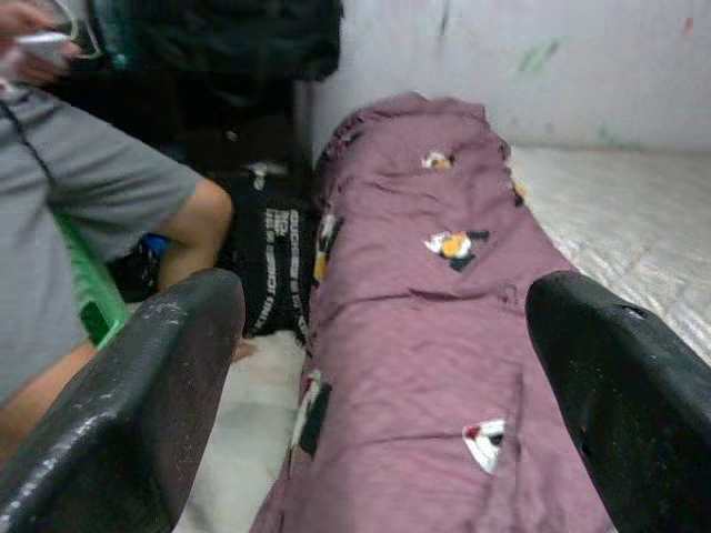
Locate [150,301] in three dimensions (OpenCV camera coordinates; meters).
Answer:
(-0.036, 0.006, 0.078)

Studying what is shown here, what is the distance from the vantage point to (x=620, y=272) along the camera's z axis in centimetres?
85.5

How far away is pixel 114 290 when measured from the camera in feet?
2.714

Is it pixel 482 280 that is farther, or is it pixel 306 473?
pixel 482 280

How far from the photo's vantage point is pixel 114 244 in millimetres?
774

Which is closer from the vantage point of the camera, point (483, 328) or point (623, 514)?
point (623, 514)

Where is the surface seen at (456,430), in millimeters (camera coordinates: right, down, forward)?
(105, 177, 487)

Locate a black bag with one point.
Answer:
[277,260]

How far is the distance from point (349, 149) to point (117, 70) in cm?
59.0

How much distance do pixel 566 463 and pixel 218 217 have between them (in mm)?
713

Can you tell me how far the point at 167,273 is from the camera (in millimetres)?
913

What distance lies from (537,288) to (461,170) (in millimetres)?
1101

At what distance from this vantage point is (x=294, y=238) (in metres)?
1.213

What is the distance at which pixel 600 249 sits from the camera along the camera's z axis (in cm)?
92.8

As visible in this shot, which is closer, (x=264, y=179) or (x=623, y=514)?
(x=623, y=514)

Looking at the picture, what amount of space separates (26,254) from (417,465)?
51.3 cm

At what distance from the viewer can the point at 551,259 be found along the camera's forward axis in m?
0.839

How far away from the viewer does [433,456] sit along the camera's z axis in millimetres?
460
